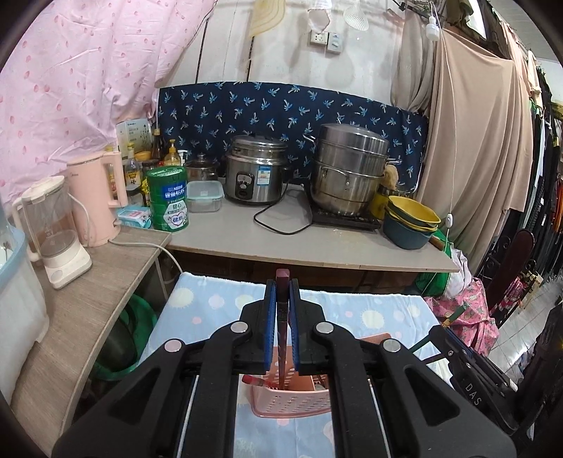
Please work out how wide the rice cooker at (255,174) is.
1. 108 millimeters
2. 52 millimeters
3. 25 millimeters
4. 224 millimeters
4.
Estimate depth: the steel steamer pot at (347,169).
1. 703 millimeters
2. 1314 millimeters
1.
Which is the closer of the two, the grey counter at (317,243) or the pink kettle at (100,197)?
1. the pink kettle
2. the grey counter
1.
For the green tin at (168,197) and the rice cooker at (255,174), whose distance to the camera is larger?
1. the green tin
2. the rice cooker
2.
which one is more distant the pink perforated utensil basket at (292,402) or the dark red chopstick at (282,310)
1. the dark red chopstick
2. the pink perforated utensil basket
2.
